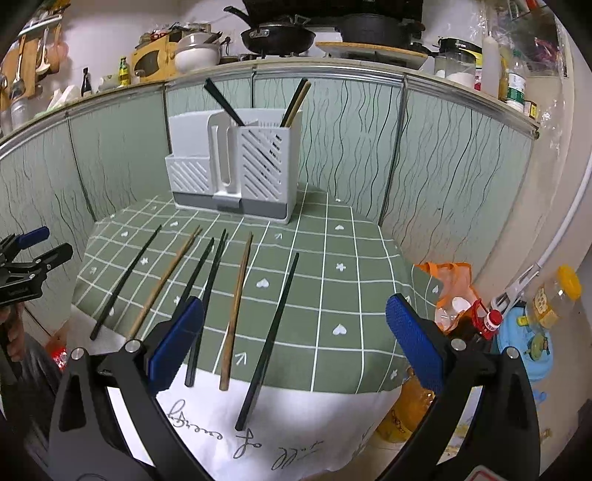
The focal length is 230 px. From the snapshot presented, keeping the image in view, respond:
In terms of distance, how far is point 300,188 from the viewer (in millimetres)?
508

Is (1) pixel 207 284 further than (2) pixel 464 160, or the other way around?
(2) pixel 464 160

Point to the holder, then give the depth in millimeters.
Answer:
(237, 167), 350 millimeters

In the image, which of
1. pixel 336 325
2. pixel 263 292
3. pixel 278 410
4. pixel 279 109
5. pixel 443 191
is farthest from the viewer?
pixel 443 191

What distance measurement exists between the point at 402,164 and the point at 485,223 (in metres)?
0.341

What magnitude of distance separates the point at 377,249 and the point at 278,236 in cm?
15.9

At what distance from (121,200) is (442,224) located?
1150 mm

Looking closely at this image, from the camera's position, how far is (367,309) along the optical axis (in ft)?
0.832

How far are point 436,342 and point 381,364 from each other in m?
0.171

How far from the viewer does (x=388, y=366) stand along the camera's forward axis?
0.210 meters

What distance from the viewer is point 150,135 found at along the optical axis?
0.743 metres

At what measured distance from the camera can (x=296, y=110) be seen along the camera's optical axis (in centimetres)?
26.3

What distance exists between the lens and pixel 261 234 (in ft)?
1.184

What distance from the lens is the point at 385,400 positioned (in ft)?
0.686

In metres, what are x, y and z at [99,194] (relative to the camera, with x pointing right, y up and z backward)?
(-0.711, 0.155, -0.597)

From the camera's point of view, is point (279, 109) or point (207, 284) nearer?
point (207, 284)

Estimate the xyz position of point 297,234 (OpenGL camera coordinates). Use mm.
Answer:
(7, 4, -370)

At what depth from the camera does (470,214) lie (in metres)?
0.535
